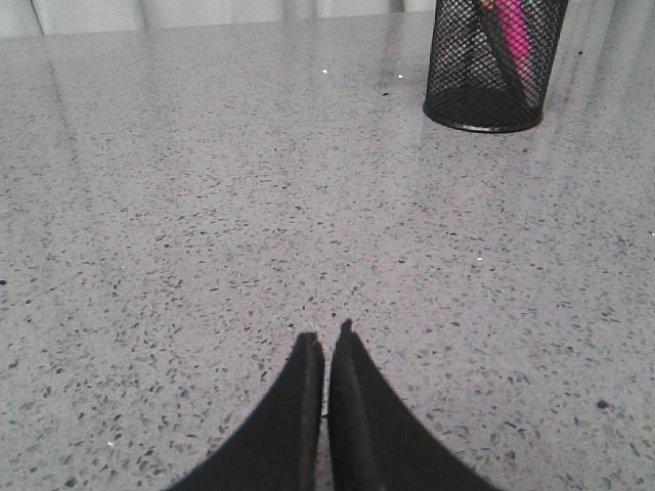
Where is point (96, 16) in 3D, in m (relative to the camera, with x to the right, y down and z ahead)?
(-0.249, -0.224, 0.548)

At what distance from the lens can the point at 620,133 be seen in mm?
326

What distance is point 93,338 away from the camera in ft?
0.60

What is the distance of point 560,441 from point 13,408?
16.5 centimetres

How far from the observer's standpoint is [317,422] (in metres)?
0.08

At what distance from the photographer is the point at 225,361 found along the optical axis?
17.2 centimetres

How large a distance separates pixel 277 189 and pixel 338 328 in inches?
4.15

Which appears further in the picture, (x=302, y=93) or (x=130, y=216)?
(x=302, y=93)

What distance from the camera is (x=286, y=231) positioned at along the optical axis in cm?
23.6

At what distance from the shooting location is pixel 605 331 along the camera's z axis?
18.3 centimetres

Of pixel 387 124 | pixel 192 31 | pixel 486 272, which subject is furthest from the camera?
pixel 192 31

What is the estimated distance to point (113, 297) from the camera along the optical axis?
0.654ft

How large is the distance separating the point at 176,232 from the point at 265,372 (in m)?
0.10

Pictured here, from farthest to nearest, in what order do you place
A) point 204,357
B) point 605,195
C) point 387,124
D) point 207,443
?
point 387,124 > point 605,195 > point 204,357 > point 207,443

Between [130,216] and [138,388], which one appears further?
[130,216]

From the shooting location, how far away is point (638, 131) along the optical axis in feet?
1.08

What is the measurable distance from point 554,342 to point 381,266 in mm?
71

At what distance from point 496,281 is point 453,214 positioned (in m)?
0.05

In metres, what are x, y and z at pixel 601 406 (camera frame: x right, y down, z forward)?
(0.084, 0.056, 0.157)

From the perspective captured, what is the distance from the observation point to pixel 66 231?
0.24 meters

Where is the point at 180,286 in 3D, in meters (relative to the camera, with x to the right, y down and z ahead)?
(-0.059, 0.025, 0.204)

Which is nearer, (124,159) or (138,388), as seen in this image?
(138,388)

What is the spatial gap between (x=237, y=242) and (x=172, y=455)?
10.2 cm
